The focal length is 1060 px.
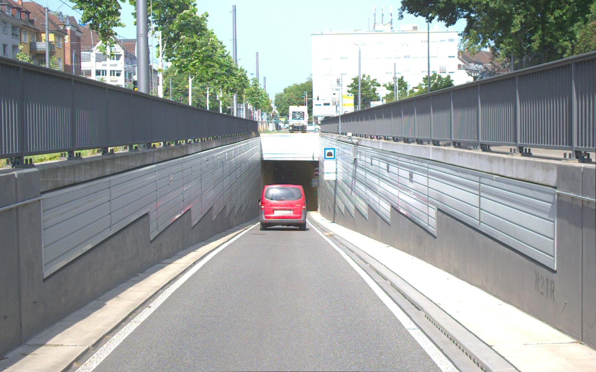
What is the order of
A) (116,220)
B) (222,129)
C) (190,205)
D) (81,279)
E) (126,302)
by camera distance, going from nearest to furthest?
(81,279), (126,302), (116,220), (190,205), (222,129)

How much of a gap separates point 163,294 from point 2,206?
5.57 meters

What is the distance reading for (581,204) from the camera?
9356mm

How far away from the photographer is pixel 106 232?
13.1 metres

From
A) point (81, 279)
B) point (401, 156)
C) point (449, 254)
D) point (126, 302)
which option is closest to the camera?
point (81, 279)

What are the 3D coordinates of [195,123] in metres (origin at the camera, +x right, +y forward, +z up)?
(-2.57, 27.28, 1.49)

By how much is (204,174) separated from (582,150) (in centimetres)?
1764

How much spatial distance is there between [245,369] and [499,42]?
33825mm

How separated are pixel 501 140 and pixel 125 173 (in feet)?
17.0

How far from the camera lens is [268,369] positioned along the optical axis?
8.44 metres

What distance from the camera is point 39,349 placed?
30.1 feet

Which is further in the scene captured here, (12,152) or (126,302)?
(126,302)

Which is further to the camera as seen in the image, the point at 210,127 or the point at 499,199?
the point at 210,127

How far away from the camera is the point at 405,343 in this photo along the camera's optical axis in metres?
9.87

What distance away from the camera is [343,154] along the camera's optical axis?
176ft

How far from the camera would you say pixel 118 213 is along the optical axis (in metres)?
14.0

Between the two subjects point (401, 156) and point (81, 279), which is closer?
point (81, 279)

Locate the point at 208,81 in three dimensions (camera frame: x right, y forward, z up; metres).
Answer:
(-4.42, 53.56, 5.07)

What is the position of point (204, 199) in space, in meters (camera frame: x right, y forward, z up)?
(-2.32, 26.91, -0.43)

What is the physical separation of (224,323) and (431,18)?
44499 mm

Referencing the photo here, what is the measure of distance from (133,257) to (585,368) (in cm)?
820

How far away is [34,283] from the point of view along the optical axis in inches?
370

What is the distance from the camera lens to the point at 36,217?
954cm
